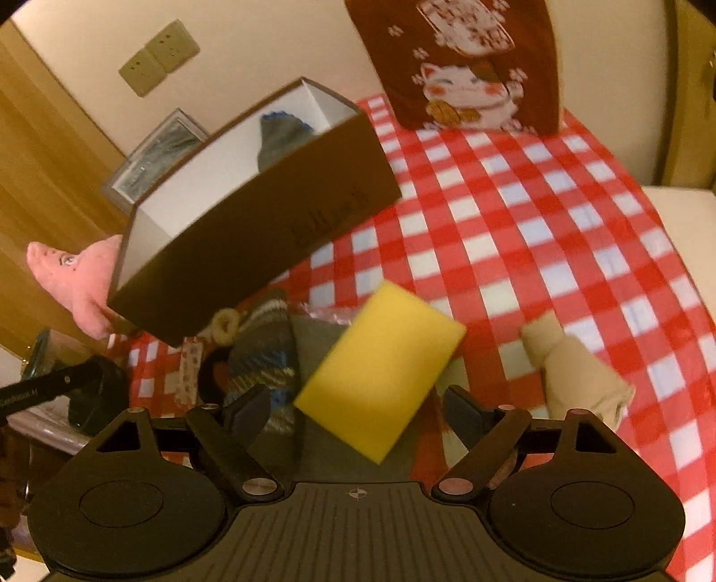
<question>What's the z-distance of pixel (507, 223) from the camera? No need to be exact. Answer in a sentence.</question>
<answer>The camera is 288 millimeters from pixel (507, 223).</answer>
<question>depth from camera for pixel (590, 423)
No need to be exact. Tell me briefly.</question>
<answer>72 millimeters from the camera.</answer>
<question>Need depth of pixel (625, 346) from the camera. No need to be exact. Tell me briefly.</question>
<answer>Roughly 192 millimeters.</answer>
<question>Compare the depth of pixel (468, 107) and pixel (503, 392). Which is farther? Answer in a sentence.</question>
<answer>Pixel (468, 107) is deeper.</answer>
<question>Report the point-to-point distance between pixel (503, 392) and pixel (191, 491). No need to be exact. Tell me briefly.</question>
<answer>221 millimeters</answer>
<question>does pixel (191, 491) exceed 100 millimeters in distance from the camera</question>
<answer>no</answer>
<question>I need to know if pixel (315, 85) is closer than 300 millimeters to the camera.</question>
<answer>no</answer>
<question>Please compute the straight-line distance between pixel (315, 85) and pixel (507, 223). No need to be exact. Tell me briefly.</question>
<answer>About 317 millimeters.</answer>
